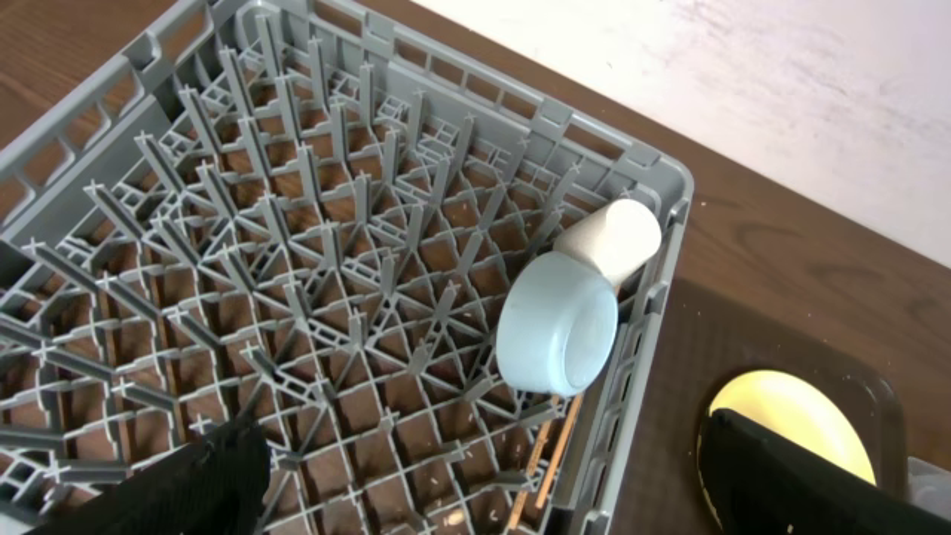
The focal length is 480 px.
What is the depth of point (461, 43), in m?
0.610
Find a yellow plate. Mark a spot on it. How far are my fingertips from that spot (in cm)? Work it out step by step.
Where the fingertips would meet: at (474, 439), depth: about 9.5 cm
Yellow plate: at (770, 396), depth: about 48.2 cm
Ahead = object depth - fingertip depth = 48.2 - 9.5 = 38.7 cm
Right of the fingertips: about 29.4 cm
Down from the fingertips: about 9.5 cm
Total distance = sqrt(ahead^2 + right^2 + down^2) = sqrt(38.7^2 + 29.4^2 + 9.5^2) = 49.5 cm
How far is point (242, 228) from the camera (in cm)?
44.6
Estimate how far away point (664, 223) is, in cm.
45.5
